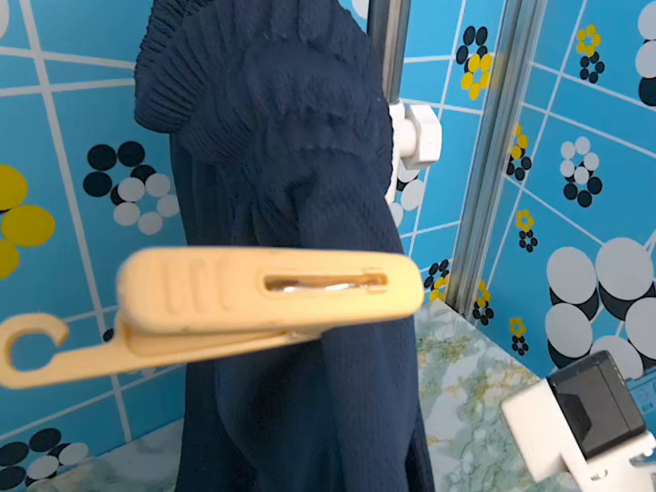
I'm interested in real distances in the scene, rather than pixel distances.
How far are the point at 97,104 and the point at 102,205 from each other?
77 millimetres

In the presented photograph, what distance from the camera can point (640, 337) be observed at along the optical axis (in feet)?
1.961

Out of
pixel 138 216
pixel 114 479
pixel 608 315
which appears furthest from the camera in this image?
pixel 608 315

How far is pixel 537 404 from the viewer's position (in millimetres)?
171

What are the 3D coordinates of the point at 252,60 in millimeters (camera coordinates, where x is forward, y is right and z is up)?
(206, -25, 62)

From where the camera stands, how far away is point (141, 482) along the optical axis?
1.817 ft

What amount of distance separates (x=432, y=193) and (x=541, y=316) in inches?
9.32

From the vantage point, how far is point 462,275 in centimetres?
80.8

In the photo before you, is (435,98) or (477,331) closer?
(435,98)

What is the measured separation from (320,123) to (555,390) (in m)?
0.126

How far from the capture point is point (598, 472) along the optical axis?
6.34 inches

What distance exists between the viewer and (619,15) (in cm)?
55.3

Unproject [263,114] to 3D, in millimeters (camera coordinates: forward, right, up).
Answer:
(205, -21, 44)

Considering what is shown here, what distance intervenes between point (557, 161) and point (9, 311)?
1.973ft

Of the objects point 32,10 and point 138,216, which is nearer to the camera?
point 32,10

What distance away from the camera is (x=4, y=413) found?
1.669 feet

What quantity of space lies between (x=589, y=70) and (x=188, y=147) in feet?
1.767

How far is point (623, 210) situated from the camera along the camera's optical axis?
23.13 inches

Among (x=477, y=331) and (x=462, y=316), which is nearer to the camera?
(x=477, y=331)

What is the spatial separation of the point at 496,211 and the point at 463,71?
0.203 metres

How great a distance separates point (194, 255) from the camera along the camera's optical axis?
14.4 cm

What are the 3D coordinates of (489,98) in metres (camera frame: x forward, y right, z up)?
(0.690, 0.220, 0.184)

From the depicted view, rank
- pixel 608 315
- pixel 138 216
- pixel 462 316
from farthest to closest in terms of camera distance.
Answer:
pixel 462 316 > pixel 608 315 > pixel 138 216
